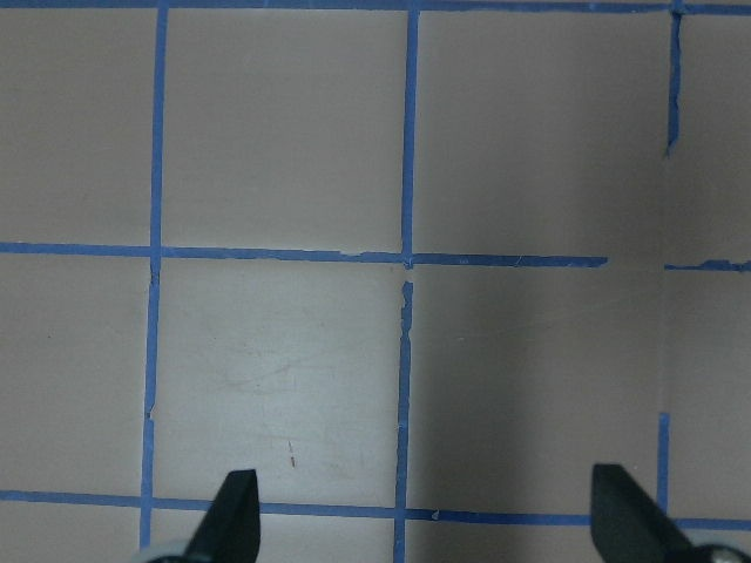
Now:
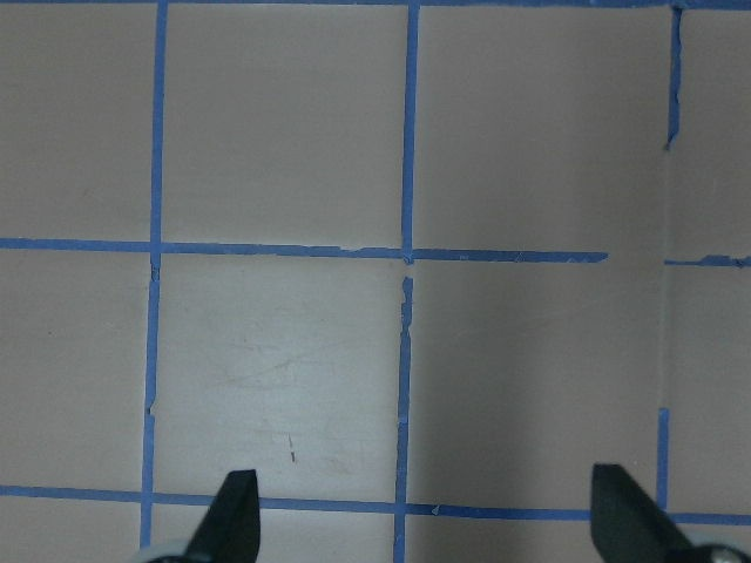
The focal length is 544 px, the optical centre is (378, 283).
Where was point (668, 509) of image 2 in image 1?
[669, 514]
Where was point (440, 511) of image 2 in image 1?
[440, 516]
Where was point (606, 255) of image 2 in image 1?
[605, 259]
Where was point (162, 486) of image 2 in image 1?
[162, 490]
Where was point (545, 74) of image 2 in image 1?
[544, 79]
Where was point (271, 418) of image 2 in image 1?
[271, 422]
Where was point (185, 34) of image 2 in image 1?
[186, 39]
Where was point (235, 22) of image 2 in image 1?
[235, 27]
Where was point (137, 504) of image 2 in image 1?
[137, 509]
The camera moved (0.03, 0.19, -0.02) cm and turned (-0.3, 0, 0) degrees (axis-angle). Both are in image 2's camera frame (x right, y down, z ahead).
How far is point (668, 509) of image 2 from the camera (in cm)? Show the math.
In image 1: (669, 514)
Lens distortion: small
Corrected for the turn = (669, 514) rotated by (0.3, 0, 0) degrees = (668, 511)
Shift in y = 511 − 509 = 2 px, too small to triangulate
Estimated depth ≈ 50.3 cm
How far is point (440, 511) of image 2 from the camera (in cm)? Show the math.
In image 1: (440, 516)
Lens distortion: small
Corrected for the turn = (440, 516) rotated by (0.3, 0, 0) degrees = (440, 513)
Shift in y = 513 − 511 = 2 px, too small to triangulate
Estimated depth ≈ 50.9 cm
